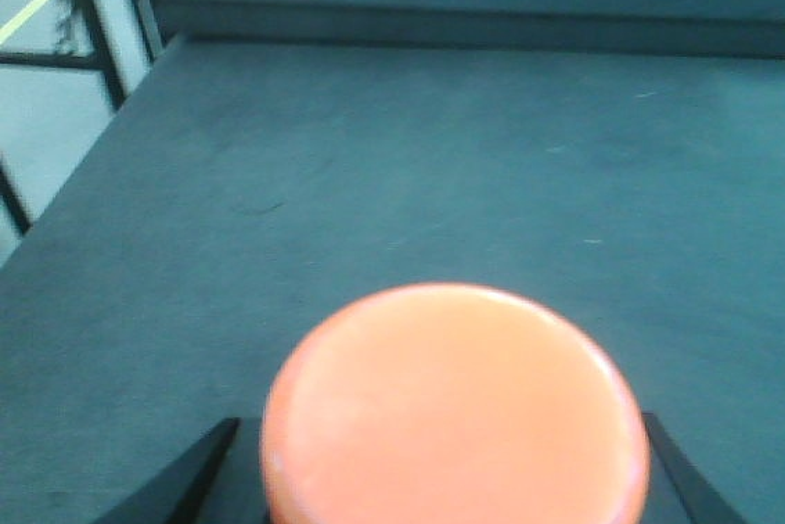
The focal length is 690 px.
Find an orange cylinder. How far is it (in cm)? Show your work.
Pixel: (456, 435)
Edge pixels: (260, 455), (650, 455)
Size in the image = 650 − 260 = 390 px
True size ≈ 4.6 cm
Depth = focal length × true size ÷ size in the image = 690 × 4.6 ÷ 390 = 8.1 cm
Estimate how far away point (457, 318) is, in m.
0.096
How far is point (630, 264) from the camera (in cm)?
48.5
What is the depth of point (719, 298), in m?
0.462
